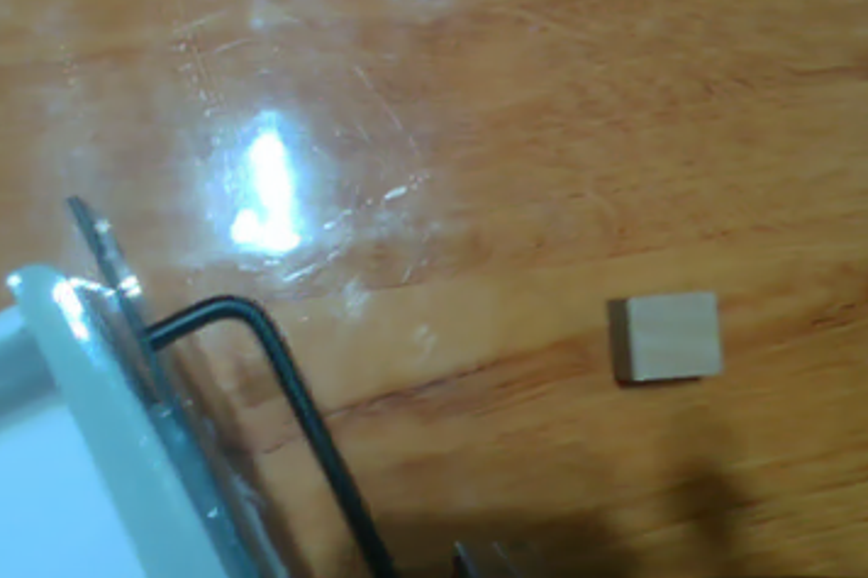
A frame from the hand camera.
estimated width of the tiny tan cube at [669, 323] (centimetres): 3.6
